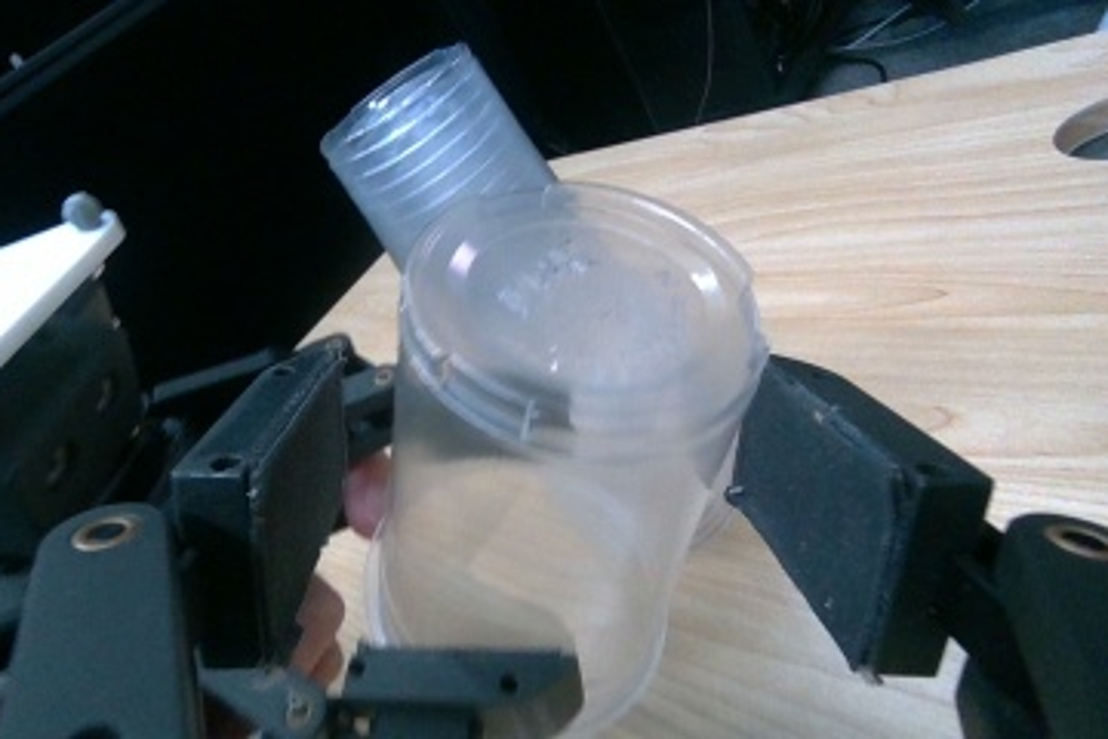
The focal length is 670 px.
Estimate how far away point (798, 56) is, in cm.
162.2
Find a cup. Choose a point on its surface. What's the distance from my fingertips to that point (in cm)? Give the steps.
Where the fingertips would meet: pixel (528, 420), depth ~ 11.2 cm
Cup: pixel (429, 146), depth ~ 16.9 cm
Ahead = object depth - fingertip depth = 16.9 - 11.2 = 5.7 cm
Right of the fingertips ~ -2.0 cm
Down from the fingertips ~ -6.5 cm
Total distance = sqrt(ahead**2 + right**2 + down**2) = sqrt(5.7**2 + (-2.0)**2 + (-6.5)**2) = 8.9 cm
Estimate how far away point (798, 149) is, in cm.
39.9
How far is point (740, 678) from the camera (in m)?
0.205
